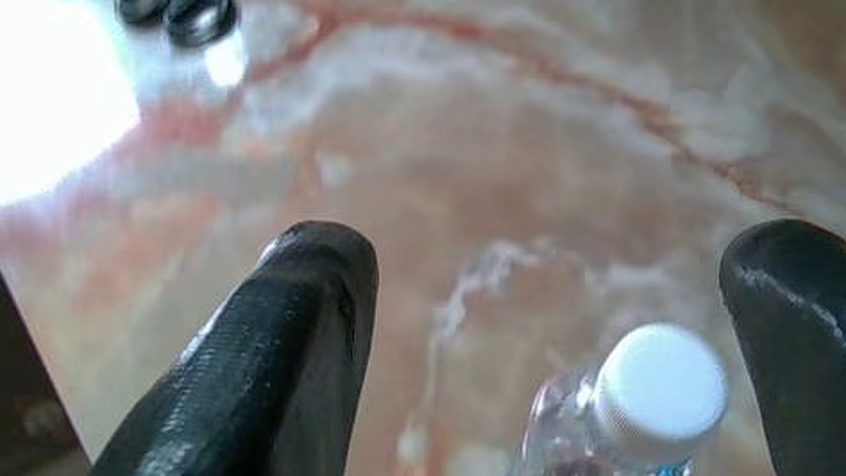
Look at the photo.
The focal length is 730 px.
- will need to grip the white cap near (660, 387), how wide is it
a: 1.6 inches
b: 1.1 inches
- b
- What's the distance to the white cap near (660, 387) from the camera position?
a: 31.0 inches
b: 6.5 inches
c: 11.0 inches
d: 18.5 inches
- b
